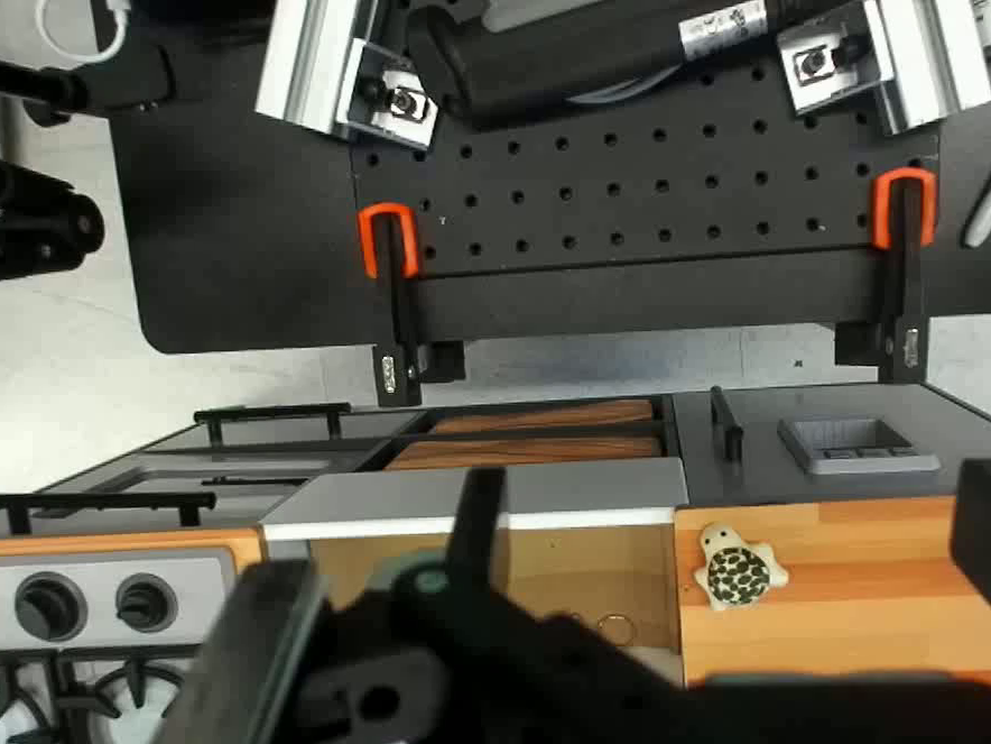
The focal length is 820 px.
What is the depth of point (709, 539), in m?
0.62
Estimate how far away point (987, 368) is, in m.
1.18
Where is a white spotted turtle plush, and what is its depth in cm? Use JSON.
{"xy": [744, 573], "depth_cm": 61.1}
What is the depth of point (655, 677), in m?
0.09
